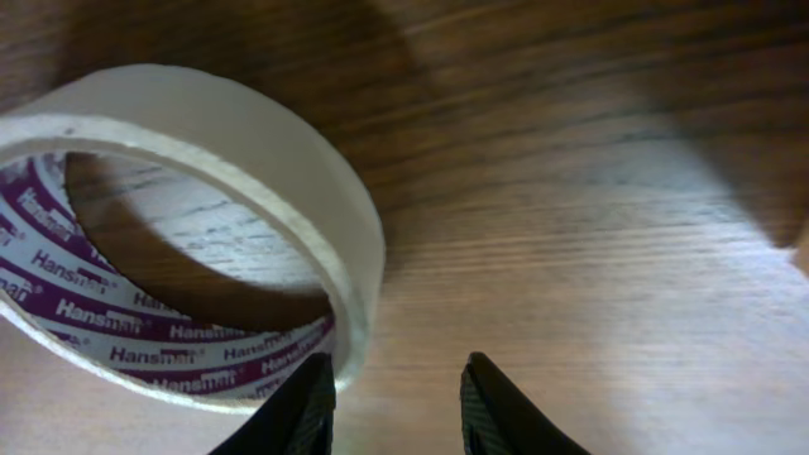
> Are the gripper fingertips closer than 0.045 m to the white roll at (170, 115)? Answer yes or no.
No
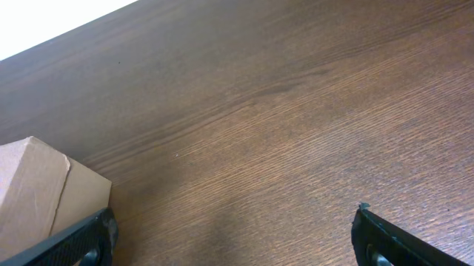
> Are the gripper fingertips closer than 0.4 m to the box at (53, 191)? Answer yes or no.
Yes
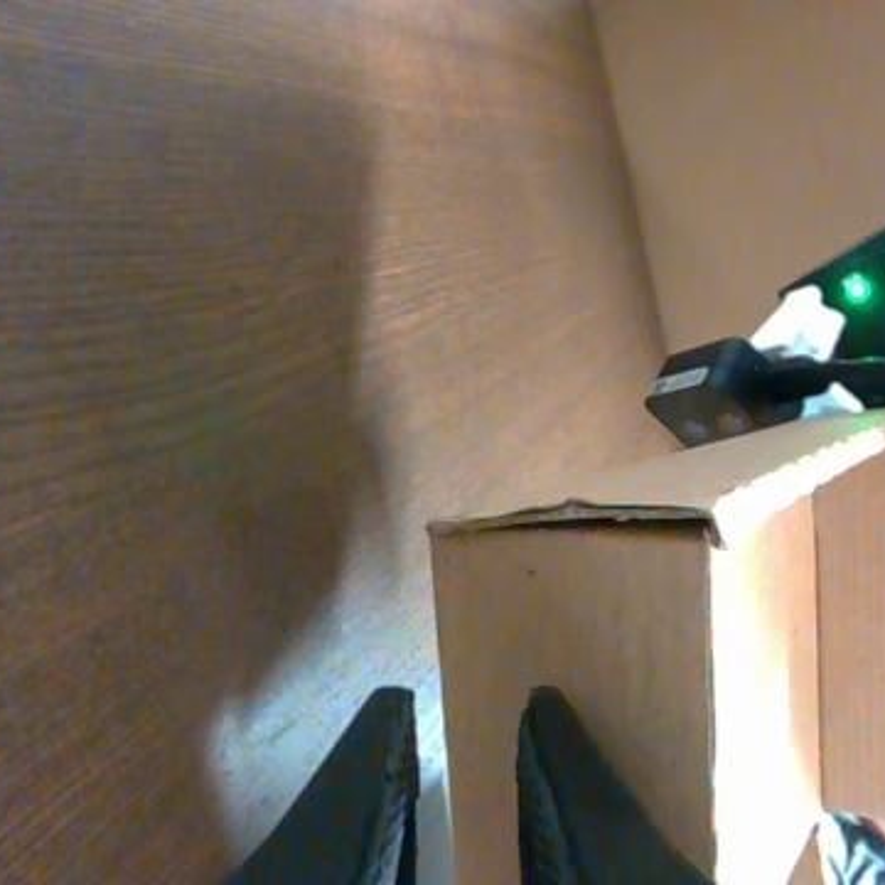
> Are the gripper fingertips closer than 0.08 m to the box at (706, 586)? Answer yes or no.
Yes
